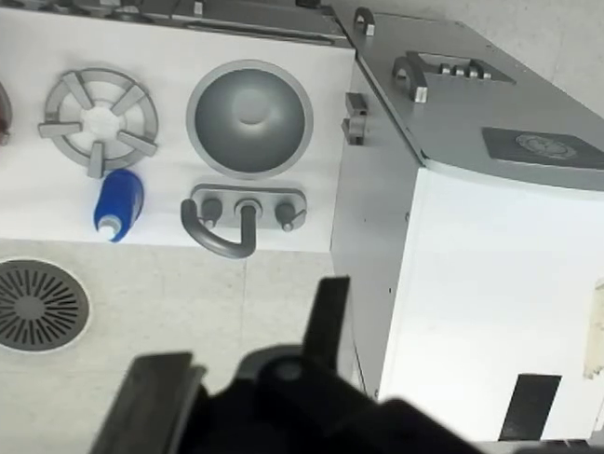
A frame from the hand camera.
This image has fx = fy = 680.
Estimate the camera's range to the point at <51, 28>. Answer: 87.1 centimetres
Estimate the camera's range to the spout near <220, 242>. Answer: 81.6 centimetres
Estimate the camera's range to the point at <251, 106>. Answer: 92.5 centimetres
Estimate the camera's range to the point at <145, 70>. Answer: 89.5 centimetres
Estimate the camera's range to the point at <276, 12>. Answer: 99.1 centimetres
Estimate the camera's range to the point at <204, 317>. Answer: 156.6 centimetres
